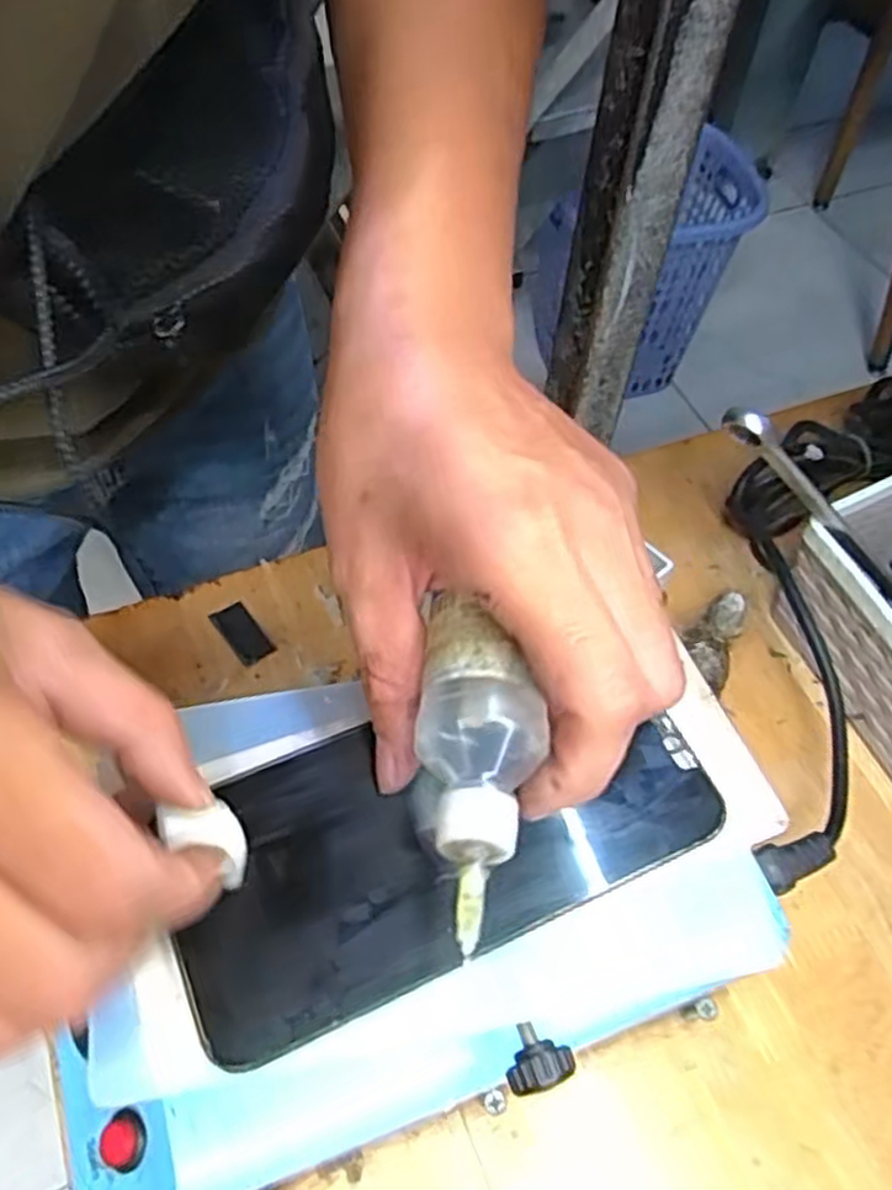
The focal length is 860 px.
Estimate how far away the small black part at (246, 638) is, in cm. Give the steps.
Edges: (222, 609), (262, 660)
True span ≈ 3.4 cm
Span in pixels = √((262 - 222)² + (660 - 609)²) = 65 px
Distance = focal length · true span / span in pixels = 860 · 3.4 / 65 = 45.0 cm
